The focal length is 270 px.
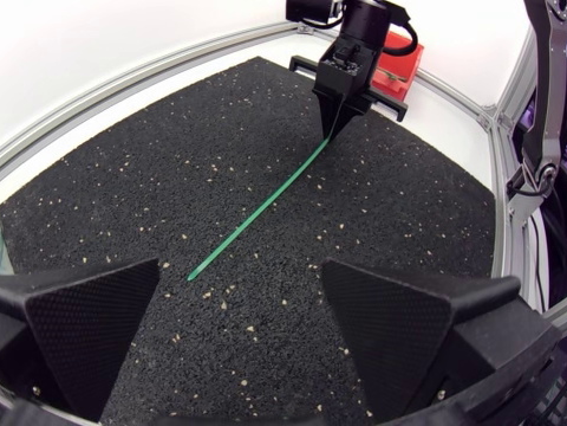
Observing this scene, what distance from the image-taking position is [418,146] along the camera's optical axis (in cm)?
42.9

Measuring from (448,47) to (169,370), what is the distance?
917mm

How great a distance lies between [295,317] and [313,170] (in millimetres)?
187

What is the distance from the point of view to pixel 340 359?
0.216m

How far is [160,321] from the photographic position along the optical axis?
206mm

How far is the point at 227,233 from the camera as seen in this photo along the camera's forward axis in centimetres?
27.1

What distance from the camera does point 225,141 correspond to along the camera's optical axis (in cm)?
35.1

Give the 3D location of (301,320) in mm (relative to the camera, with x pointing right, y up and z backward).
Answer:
(19, -98, -232)

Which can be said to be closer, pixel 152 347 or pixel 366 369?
pixel 366 369

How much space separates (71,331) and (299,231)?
9.81 inches

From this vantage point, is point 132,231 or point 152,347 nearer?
point 152,347

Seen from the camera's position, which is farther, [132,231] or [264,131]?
[264,131]

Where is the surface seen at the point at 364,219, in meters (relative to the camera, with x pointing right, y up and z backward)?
(0.097, -0.009, -0.312)

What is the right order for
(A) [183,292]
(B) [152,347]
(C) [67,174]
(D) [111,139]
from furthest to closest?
(D) [111,139] > (C) [67,174] > (A) [183,292] > (B) [152,347]

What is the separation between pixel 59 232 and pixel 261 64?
1.635 feet

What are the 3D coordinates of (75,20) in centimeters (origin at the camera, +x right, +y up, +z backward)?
(-32.9, 31.7, -25.2)

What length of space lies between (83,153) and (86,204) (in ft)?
0.330

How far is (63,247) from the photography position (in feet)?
0.715

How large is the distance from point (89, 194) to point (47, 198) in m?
0.068

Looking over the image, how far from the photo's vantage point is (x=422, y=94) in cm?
61.3

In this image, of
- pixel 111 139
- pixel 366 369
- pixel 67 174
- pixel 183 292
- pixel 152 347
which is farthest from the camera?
pixel 111 139

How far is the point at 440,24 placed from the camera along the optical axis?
52.6 centimetres

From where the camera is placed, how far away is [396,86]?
46.5cm
